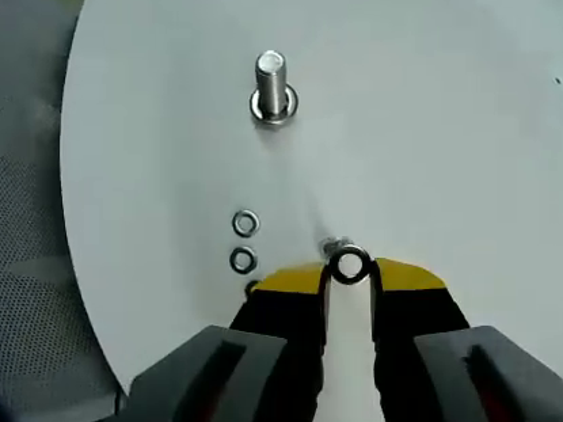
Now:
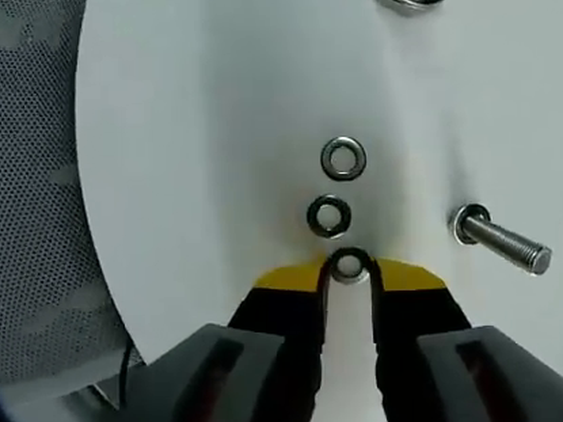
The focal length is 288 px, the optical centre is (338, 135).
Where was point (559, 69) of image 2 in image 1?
[393, 137]
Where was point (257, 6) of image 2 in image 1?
[183, 133]
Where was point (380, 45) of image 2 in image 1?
[259, 151]
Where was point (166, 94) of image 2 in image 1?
[131, 193]
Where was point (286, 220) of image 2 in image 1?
[217, 266]
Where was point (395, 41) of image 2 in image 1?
[268, 147]
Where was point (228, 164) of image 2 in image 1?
[177, 235]
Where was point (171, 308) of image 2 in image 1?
[148, 346]
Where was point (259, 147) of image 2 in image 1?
[195, 222]
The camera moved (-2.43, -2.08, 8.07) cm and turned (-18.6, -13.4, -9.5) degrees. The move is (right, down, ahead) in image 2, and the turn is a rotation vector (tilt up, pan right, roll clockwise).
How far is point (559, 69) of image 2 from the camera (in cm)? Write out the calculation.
In image 1: (393, 137)
Lens distortion: too large to triangulate
Depth by eye ≈ 12.6 cm
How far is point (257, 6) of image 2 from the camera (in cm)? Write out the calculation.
In image 1: (183, 133)
Lens distortion: too large to triangulate
Depth by eye ≈ 13.0 cm
